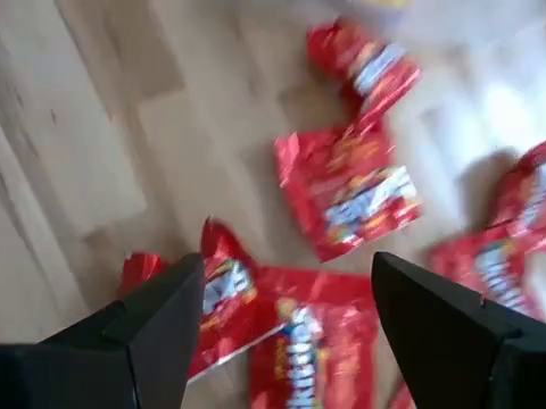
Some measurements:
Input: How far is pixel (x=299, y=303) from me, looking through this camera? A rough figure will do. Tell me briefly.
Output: The depth of pixel (x=299, y=303) is 19 centimeters.
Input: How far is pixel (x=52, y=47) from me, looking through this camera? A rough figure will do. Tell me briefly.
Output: The depth of pixel (x=52, y=47) is 17 centimeters.
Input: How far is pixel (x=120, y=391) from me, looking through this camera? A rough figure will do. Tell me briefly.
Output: The depth of pixel (x=120, y=391) is 5 centimeters.
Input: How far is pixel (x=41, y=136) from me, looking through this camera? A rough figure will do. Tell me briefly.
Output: The depth of pixel (x=41, y=136) is 16 centimeters.
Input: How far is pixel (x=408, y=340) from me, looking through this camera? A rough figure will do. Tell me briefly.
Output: The depth of pixel (x=408, y=340) is 9 centimeters.
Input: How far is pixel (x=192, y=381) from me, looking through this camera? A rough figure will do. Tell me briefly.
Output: The depth of pixel (x=192, y=381) is 18 centimeters.
